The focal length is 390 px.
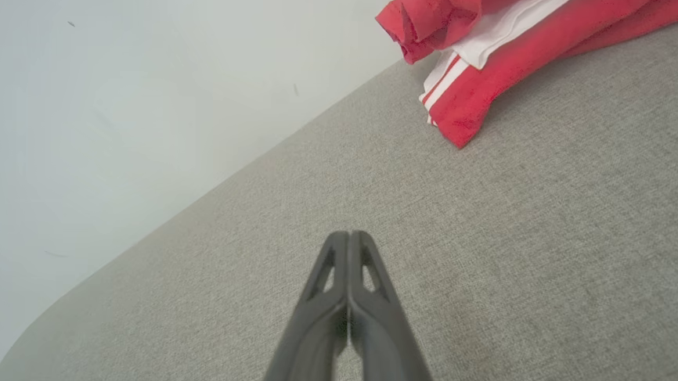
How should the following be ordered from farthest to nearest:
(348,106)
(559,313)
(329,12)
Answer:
(329,12), (348,106), (559,313)

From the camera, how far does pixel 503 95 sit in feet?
0.761

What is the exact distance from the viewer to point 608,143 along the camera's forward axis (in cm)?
16.7

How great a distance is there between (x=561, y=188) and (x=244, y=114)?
1.612ft

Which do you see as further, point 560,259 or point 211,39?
point 211,39

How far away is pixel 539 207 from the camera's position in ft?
0.541

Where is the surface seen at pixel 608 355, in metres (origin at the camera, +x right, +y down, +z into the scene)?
(0.088, 0.054, 0.114)

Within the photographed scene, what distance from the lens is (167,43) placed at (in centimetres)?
53.3

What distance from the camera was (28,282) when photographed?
735mm

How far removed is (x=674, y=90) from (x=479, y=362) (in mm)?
152

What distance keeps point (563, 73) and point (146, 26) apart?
50.1cm

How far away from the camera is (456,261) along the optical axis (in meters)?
0.170

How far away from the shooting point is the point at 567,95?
7.98 inches

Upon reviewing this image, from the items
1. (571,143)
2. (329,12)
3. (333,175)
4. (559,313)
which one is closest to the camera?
(559,313)

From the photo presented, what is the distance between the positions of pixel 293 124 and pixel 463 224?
0.443 metres

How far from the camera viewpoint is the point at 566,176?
16.8 cm

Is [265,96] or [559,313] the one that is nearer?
[559,313]

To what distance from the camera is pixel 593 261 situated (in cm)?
13.6

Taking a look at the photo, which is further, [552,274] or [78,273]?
[78,273]

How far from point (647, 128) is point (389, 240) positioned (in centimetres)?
12.8

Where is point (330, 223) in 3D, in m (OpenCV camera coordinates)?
(-0.005, 0.021, 0.239)

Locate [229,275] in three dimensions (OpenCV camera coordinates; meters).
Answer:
(-0.077, 0.060, 0.269)

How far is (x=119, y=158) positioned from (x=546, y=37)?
0.607 metres
